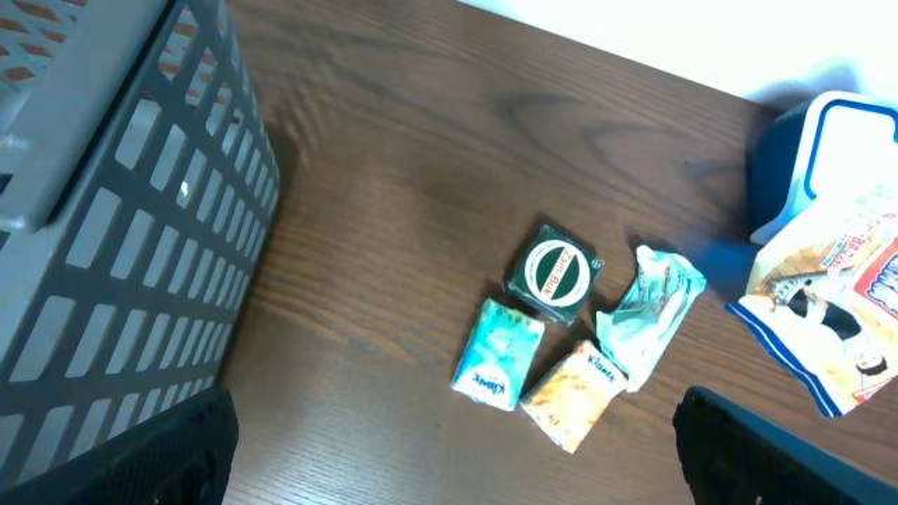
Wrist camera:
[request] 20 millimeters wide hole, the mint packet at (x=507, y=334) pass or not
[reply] No
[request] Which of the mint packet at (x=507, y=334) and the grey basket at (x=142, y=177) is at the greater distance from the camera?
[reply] The mint packet
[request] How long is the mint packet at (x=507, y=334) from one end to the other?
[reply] 7.6 centimeters
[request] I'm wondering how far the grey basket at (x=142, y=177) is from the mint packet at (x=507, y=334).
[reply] 26.5 centimeters
